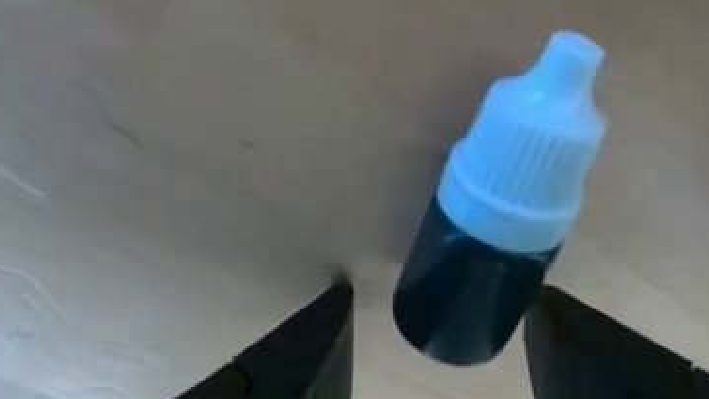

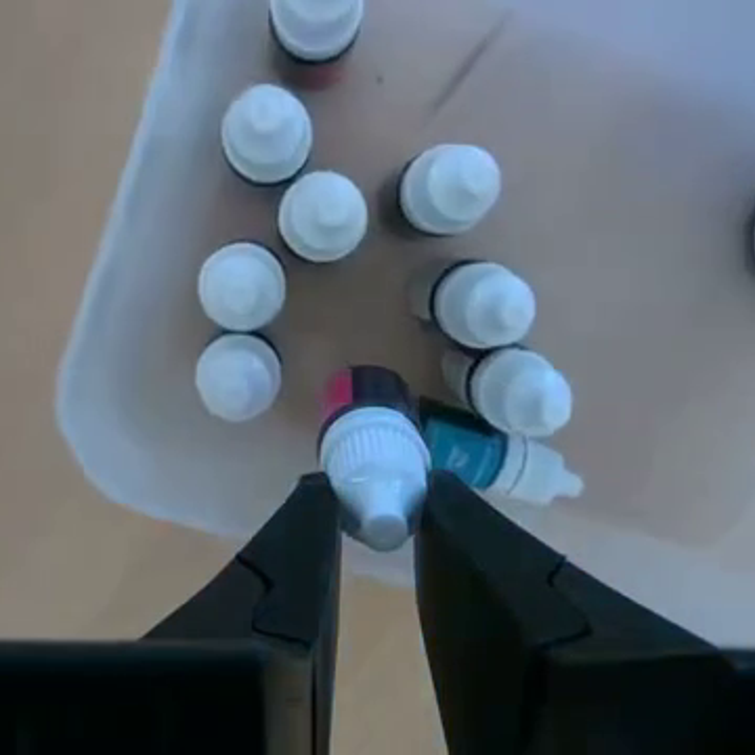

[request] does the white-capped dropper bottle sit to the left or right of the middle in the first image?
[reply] right
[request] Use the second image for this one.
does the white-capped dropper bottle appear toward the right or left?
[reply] left
